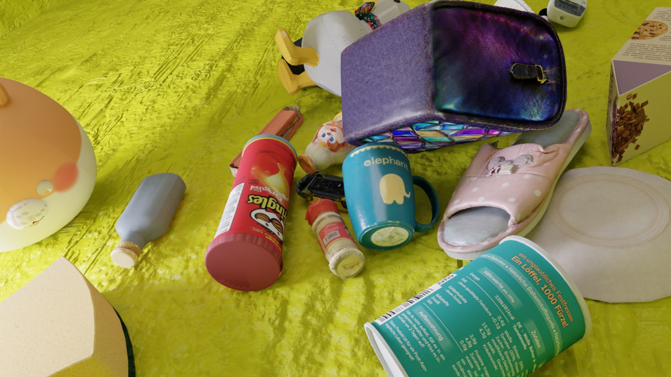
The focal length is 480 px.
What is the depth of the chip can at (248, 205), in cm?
61.5
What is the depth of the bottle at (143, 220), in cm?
70.1
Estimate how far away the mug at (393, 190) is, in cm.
55.7
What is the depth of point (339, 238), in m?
0.54
